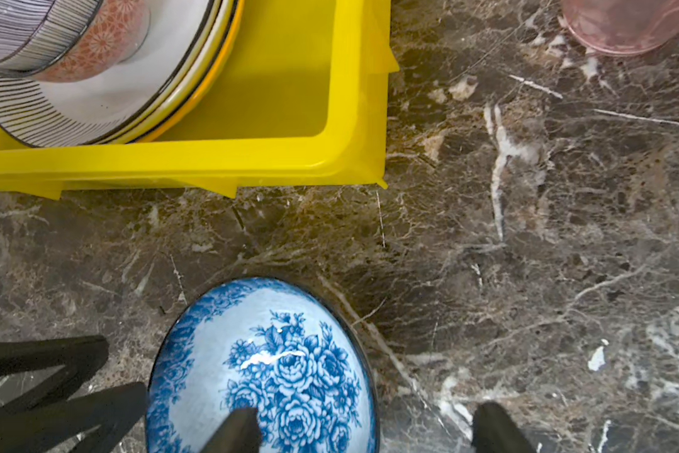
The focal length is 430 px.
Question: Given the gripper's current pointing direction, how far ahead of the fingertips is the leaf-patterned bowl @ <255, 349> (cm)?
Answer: ~10.9cm

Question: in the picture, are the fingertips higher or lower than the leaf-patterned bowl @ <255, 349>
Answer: Lower

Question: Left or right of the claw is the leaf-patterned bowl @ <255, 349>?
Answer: Left

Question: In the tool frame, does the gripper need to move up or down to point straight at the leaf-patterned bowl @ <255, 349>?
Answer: Down

